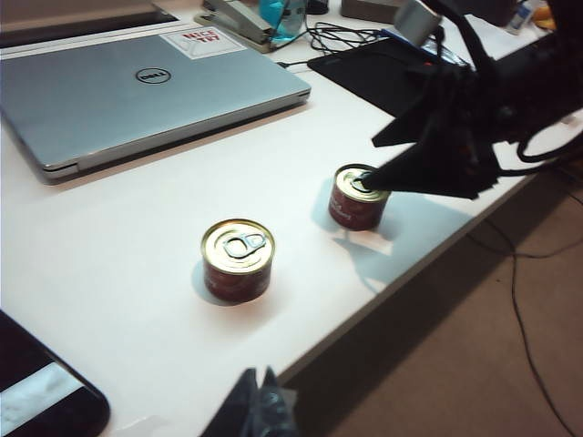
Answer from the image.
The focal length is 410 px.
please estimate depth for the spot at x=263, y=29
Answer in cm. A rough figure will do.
63

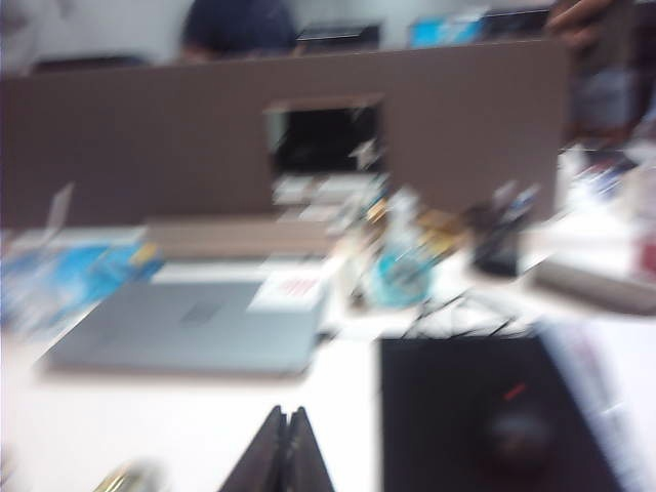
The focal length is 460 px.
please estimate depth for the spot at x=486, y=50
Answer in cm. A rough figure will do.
76

